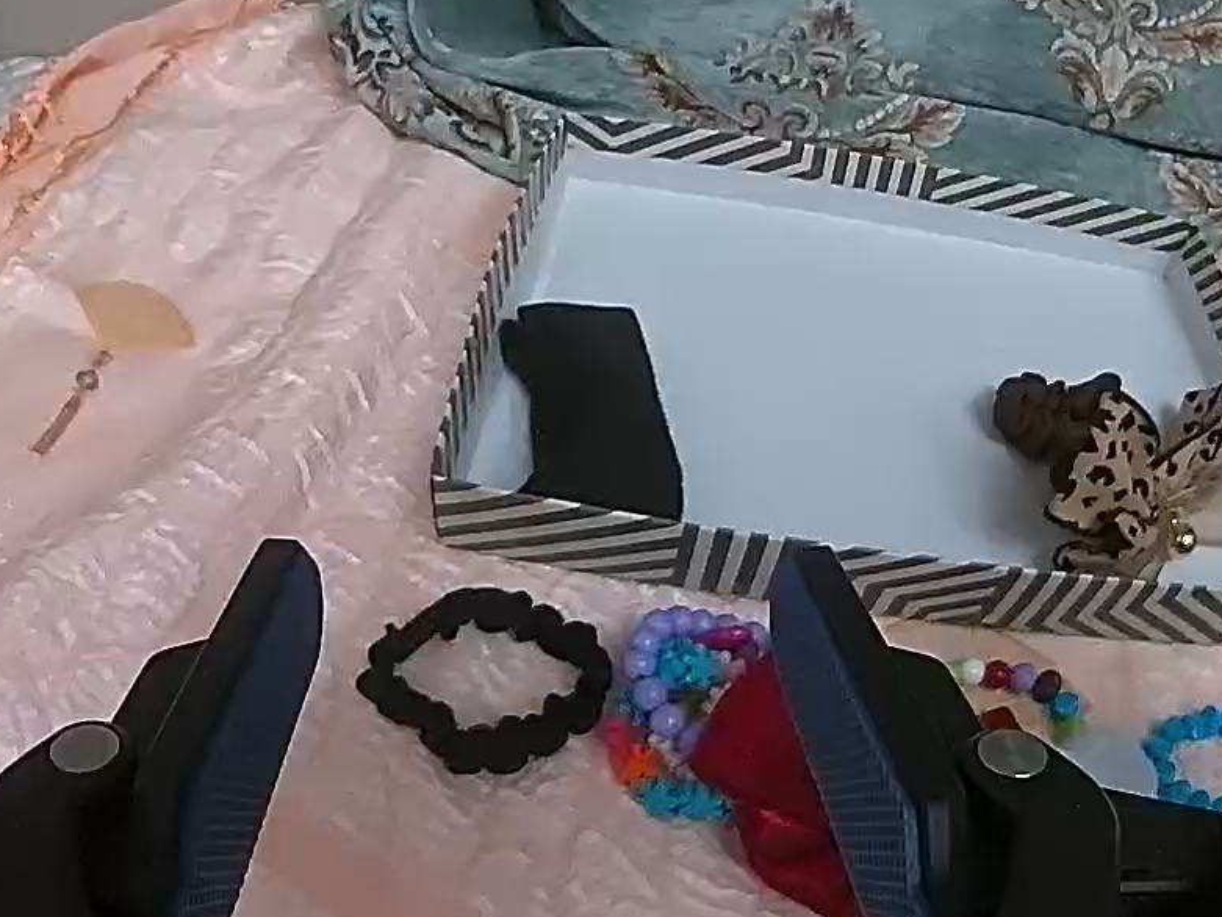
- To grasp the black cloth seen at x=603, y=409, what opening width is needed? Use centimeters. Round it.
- 5 cm
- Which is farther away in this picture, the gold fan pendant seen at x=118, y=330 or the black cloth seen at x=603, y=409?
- the gold fan pendant
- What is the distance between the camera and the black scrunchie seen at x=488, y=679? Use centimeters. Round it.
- 27 cm
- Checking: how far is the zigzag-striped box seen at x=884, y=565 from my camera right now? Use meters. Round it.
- 0.27 m
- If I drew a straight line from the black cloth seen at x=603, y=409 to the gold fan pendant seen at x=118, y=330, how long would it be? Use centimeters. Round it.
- 22 cm
